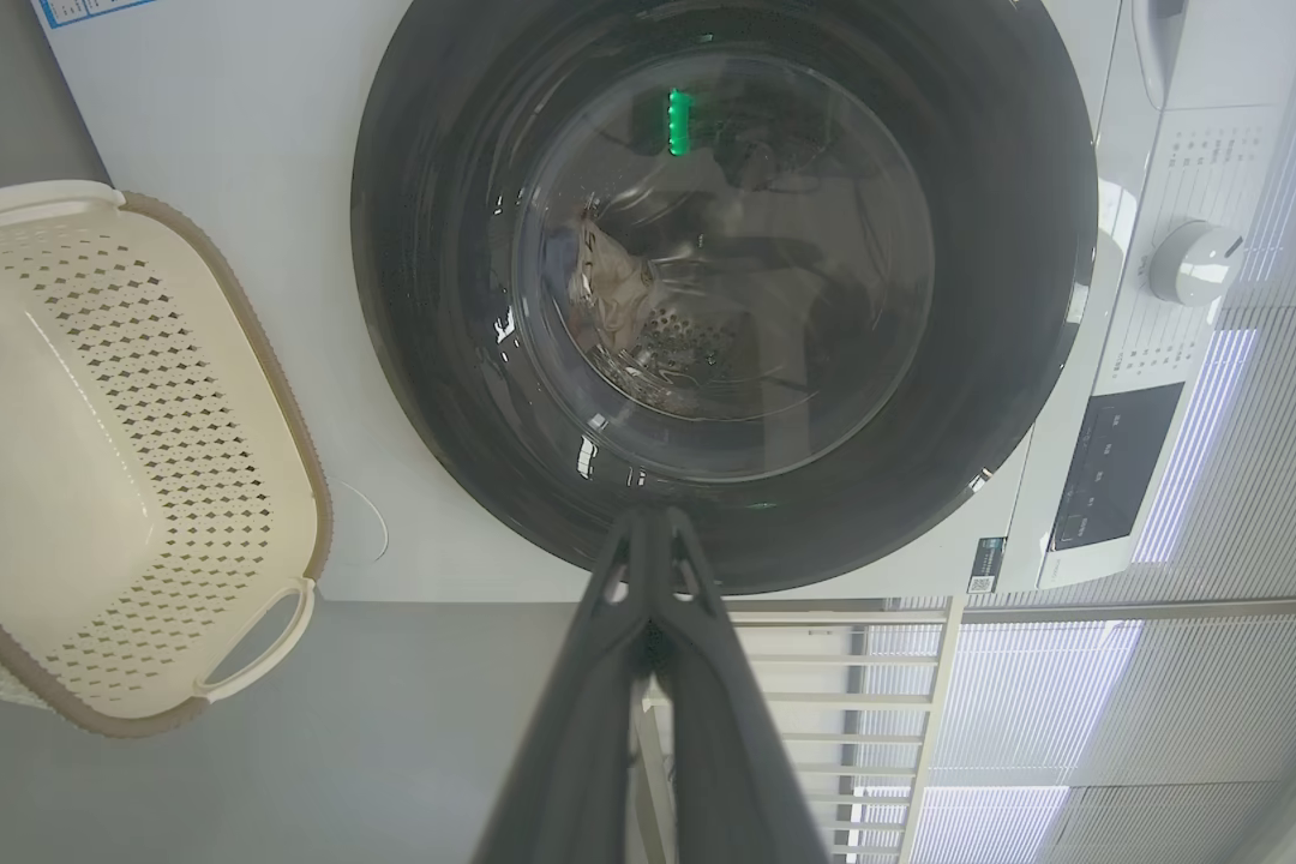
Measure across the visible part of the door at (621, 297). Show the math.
True size ≈ 47.0 cm
Opposite edges: (360, 297), (1071, 297)
Apparent size = 1071 - 360 = 711 px
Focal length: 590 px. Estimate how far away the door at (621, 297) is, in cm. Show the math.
Distance from the camera = focal length × true size / apparent size = 590 × 47.0 / 711 = 39.0 cm
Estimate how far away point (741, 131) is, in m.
0.390
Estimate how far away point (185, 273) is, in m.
0.379
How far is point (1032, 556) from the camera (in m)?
0.515
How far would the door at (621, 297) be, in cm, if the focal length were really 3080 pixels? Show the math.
Distance from the camera = focal length × true size / apparent size = 3080 × 47.0 / 711 = 203.6 cm
